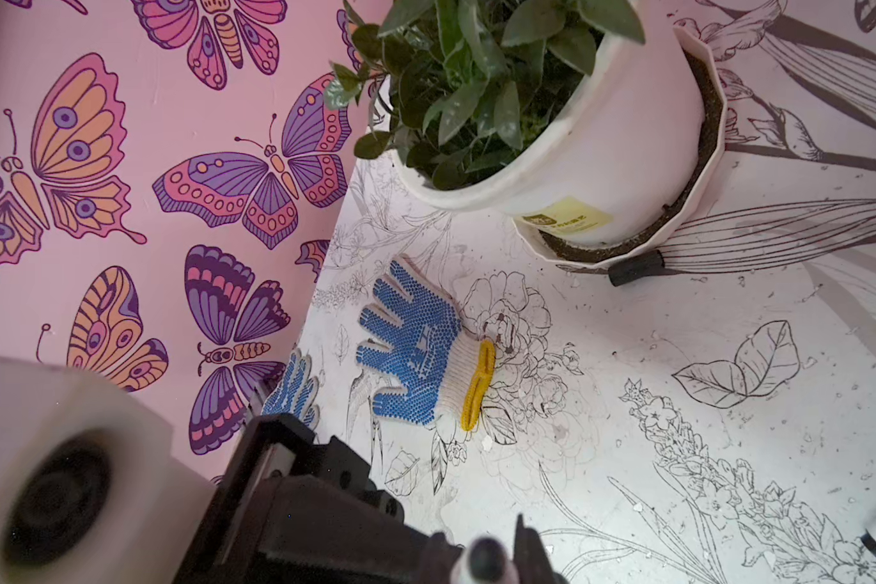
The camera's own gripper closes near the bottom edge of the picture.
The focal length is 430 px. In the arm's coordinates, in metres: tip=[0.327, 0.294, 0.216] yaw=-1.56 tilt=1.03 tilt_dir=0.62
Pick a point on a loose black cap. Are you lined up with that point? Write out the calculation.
Loose black cap: pixel (633, 268)
Spot straight below the gripper: (732, 493)
Gap right in the image ≈ -0.033 m
Gap up in the image ≈ 0.129 m
Image right, in the arm's axes = (cos(yaw), sin(yaw)) = (cos(-1.56), sin(-1.56)) = (0.011, -1.000)
Image up, in the arm's axes = (-sin(yaw), cos(yaw)) = (1.000, 0.011)
Move = gap right * image right + gap up * image up = -0.033 * (0.011, -1.000) + 0.129 * (1.000, 0.011) = (0.129, 0.034) m
Target = tip + move = (0.327, 0.294) + (0.129, 0.034) = (0.456, 0.328) m
Length of the move = sqrt(0.129^2 + 0.034^2) = 0.133 m
Lined up (within 0.02 m)? 0.133 >= 0.02, so no
